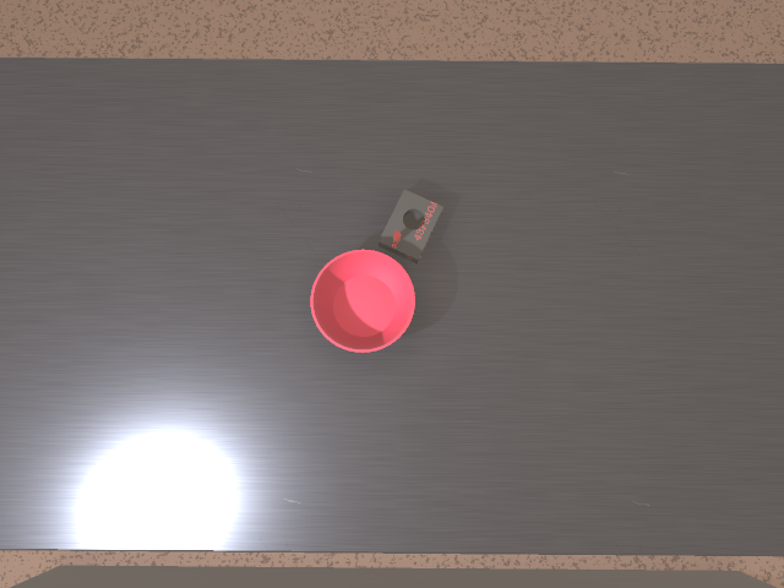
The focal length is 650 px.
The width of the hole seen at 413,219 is 2.3 centimetres.
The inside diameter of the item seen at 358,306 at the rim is 9.9 centimetres.
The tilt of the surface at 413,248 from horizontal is 1°.
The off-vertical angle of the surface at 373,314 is 90°.
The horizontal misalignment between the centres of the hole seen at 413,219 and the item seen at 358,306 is 10.4 centimetres.
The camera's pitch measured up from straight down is 11°.
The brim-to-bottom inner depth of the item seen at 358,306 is 3.3 centimetres.
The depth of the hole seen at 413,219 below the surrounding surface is 1.2 centimetres.
